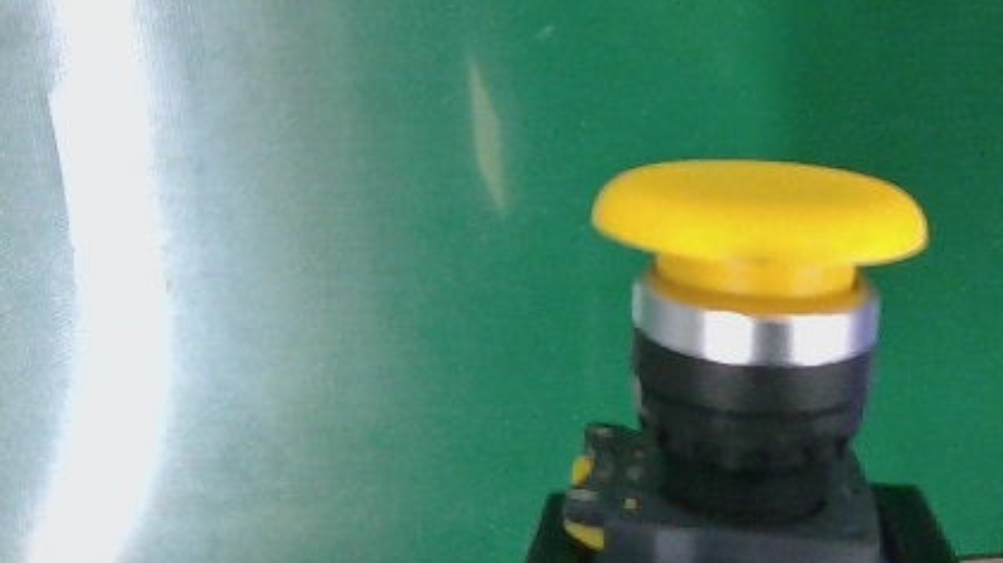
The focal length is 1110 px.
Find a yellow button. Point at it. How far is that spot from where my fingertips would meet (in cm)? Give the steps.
Where the fingertips would meet: pixel (727, 554), depth ≈ 16.0 cm
Yellow button: pixel (754, 229), depth ≈ 14.1 cm
Forward = object depth - fingertip depth = 14.1 - 16.0 = -1.9 cm
Right of the fingertips ≈ 0.2 cm
Down from the fingertips ≈ -4.8 cm
Total distance = sqrt(forward^2 + right^2 + down^2) = sqrt((-1.9)^2 + 0.2^2 + (-4.8)^2) = 5.2 cm
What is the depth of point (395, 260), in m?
0.244
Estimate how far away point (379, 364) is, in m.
0.248
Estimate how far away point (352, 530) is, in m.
0.253
